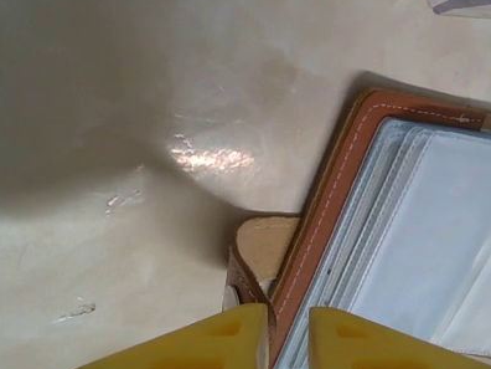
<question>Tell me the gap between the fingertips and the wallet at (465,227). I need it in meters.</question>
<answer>0.093 m</answer>
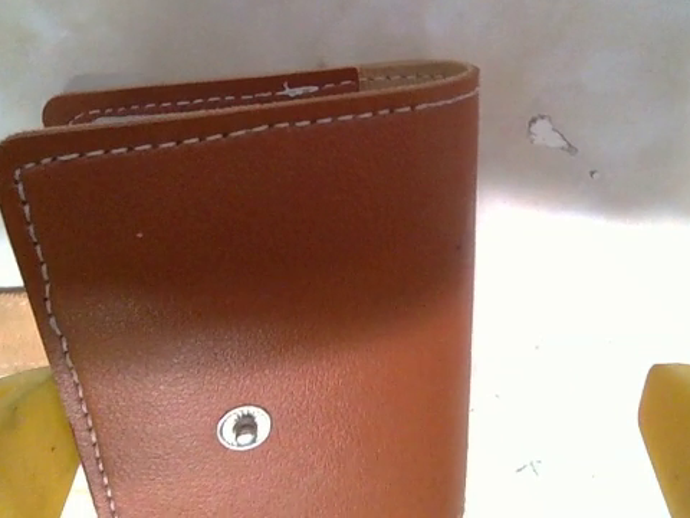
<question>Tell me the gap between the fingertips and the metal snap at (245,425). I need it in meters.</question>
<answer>0.020 m</answer>
